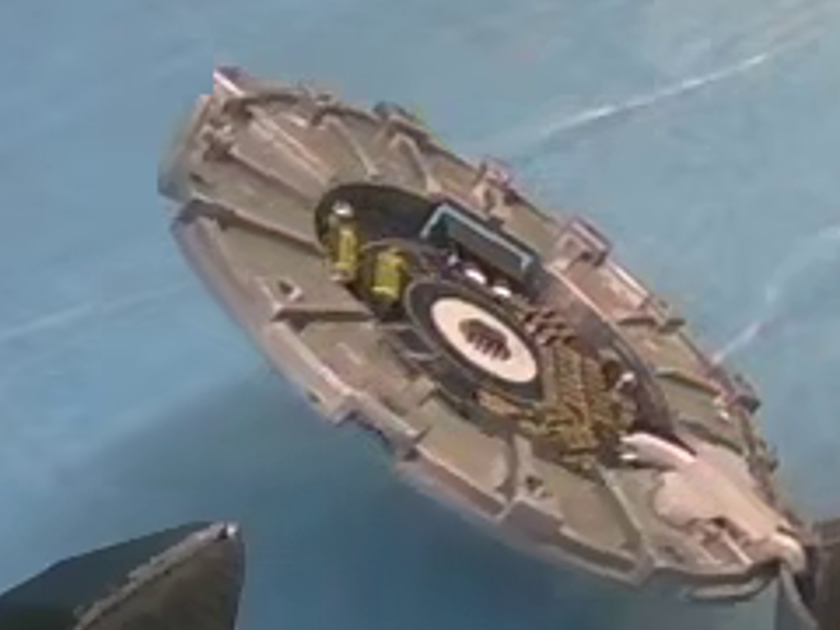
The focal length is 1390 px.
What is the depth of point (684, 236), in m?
0.269
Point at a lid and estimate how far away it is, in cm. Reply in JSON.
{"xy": [435, 309], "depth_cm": 16.8}
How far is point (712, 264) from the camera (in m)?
0.264
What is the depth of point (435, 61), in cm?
31.1
